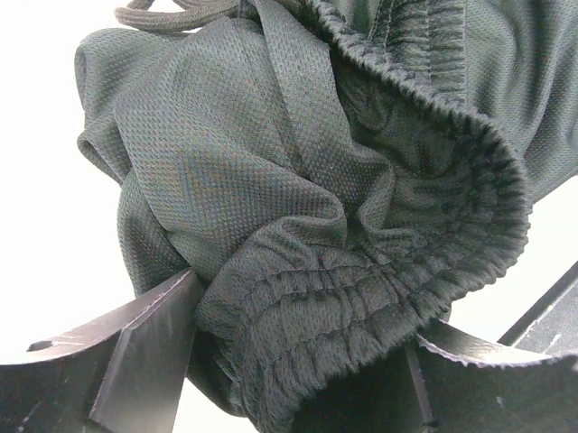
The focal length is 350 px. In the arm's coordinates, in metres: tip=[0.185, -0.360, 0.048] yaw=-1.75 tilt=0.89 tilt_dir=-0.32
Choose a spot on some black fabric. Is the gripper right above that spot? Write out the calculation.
Black fabric: at (321, 167)
Where the gripper would land: (275, 277)
Offset right in the image ~ 0.010 m
Offset up in the image ~ 0.040 m
Image right, in the arm's axes = (cos(yaw), sin(yaw)) = (cos(-1.75), sin(-1.75)) = (-0.178, -0.984)
Image up, in the arm's axes = (-sin(yaw), cos(yaw)) = (0.984, -0.178)
Move = offset right * image right + offset up * image up = 0.010 * (-0.178, -0.984) + 0.040 * (0.984, -0.178) = (0.038, -0.017) m
Target = tip + move = (0.185, -0.360) + (0.038, -0.017) = (0.223, -0.377) m
Distance to move = sqrt(0.038**2 + (-0.017)**2) = 0.042 m
Lined up (within 0.02 m)? 0.042 >= 0.02, so no
